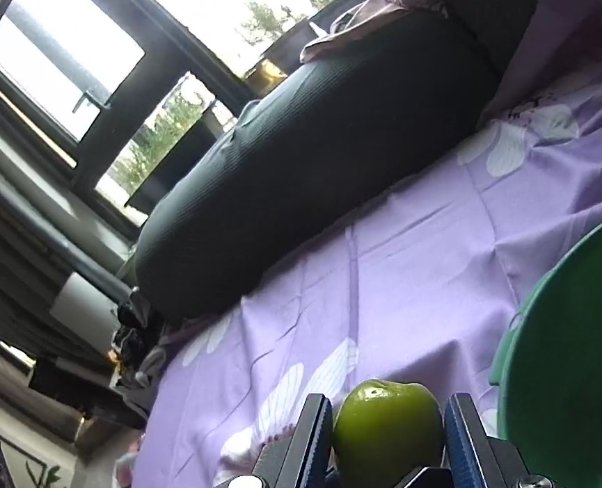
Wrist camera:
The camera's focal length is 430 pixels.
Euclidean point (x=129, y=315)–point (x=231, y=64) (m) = 0.83
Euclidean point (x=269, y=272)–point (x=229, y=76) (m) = 0.79
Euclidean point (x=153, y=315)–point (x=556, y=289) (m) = 0.84
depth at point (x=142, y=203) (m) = 1.57
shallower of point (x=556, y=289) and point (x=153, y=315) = point (x=556, y=289)
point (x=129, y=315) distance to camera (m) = 0.87
